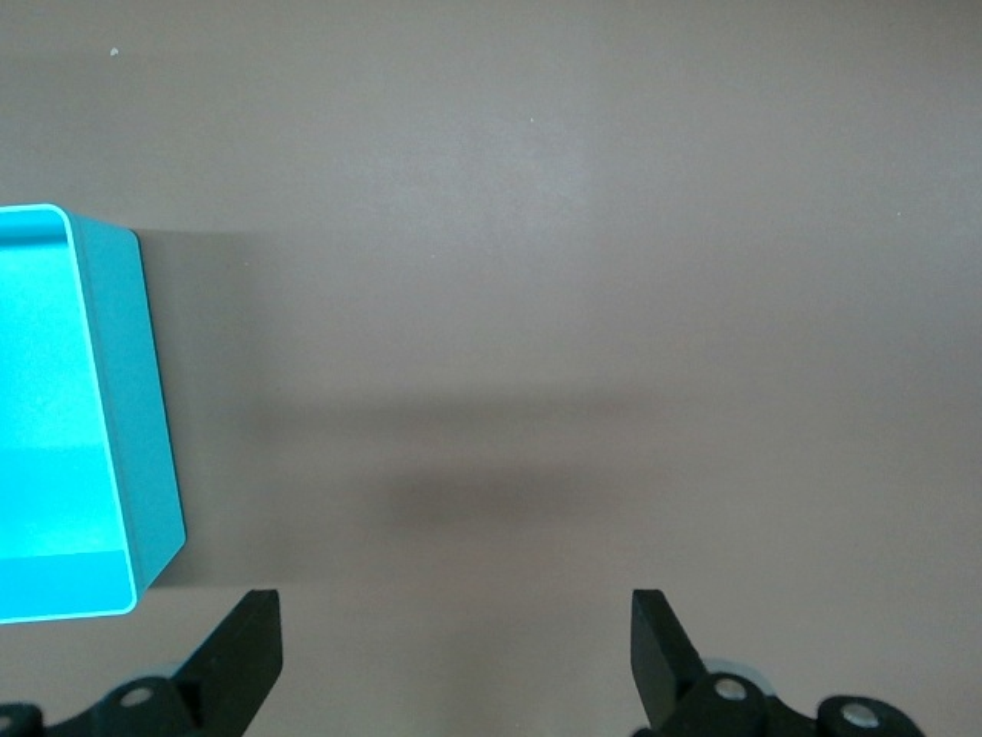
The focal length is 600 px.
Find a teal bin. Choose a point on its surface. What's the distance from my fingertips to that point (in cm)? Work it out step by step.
Where the fingertips would meet: at (458, 600), depth ≈ 16.4 cm
Teal bin: at (89, 505), depth ≈ 57.2 cm
Ahead = object depth - fingertip depth = 57.2 - 16.4 = 40.8 cm
Right of the fingertips ≈ -38.4 cm
Down from the fingertips ≈ 6.5 cm
Straight-line distance = √(ahead² + right² + down²) = √(40.8² + (-38.4)² + 6.5²) = 56.4 cm
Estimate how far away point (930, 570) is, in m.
0.603
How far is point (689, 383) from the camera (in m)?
0.563
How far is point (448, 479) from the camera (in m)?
0.574
